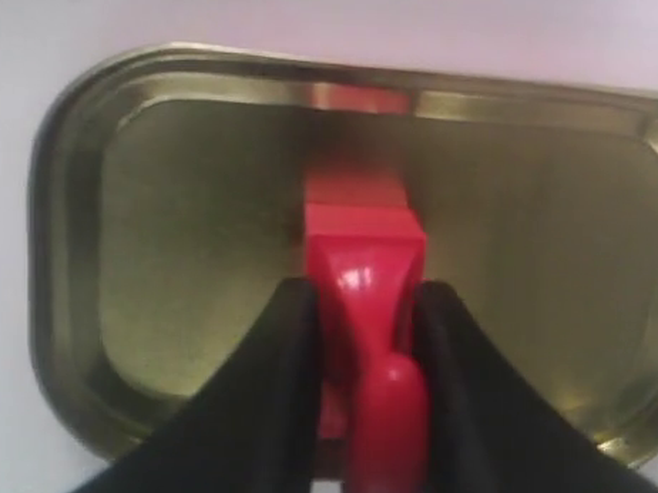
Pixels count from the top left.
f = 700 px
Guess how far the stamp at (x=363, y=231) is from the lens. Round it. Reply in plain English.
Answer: Maybe 5 inches.
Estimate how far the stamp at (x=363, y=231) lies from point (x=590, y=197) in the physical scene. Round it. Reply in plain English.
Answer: I'd say 2 inches.
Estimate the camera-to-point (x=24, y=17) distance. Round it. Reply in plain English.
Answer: Its depth is about 5 inches.
